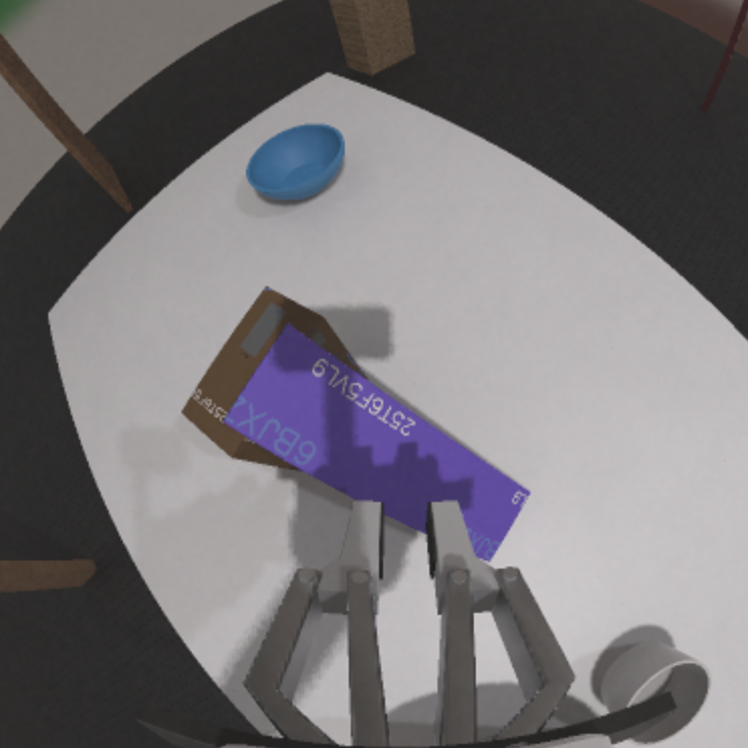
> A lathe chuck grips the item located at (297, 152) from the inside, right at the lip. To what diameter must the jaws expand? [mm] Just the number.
107
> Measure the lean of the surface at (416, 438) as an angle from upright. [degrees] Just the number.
52
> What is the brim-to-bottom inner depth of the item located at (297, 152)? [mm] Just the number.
40
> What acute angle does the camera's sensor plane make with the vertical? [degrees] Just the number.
69
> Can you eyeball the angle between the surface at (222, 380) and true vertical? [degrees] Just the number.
90
